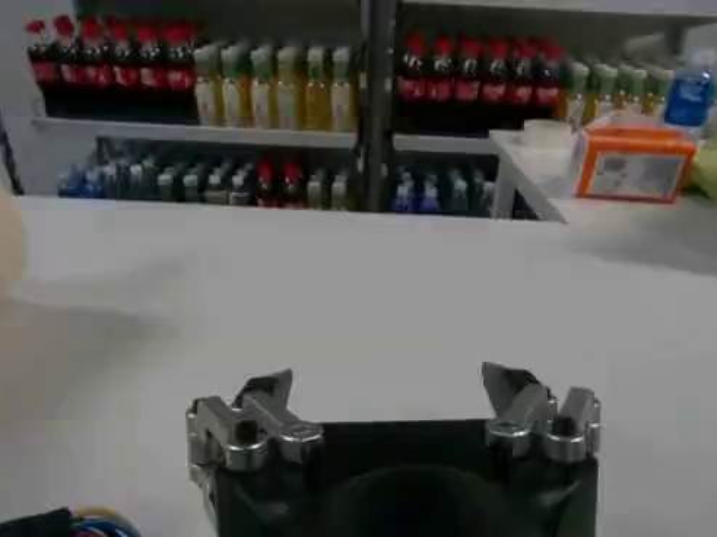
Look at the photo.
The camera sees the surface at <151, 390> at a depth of 0.33 meters.
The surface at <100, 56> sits 1.28 meters from the camera.
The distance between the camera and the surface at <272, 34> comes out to 1.51 meters.
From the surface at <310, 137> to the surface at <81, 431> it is 1.09 meters.
